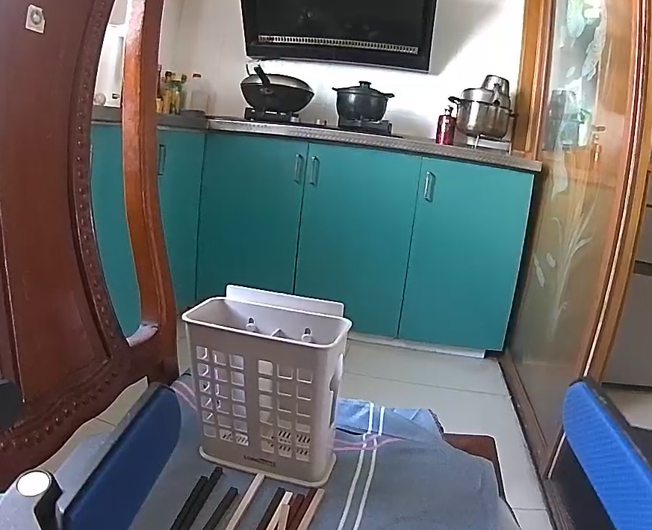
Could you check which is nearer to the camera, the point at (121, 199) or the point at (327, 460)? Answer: The point at (327, 460).
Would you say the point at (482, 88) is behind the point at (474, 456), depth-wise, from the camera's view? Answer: Yes.
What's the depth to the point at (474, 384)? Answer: Around 5.0 feet.
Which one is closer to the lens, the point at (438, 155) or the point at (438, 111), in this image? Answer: The point at (438, 155).
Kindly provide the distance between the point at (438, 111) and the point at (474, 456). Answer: Around 6.0 feet.
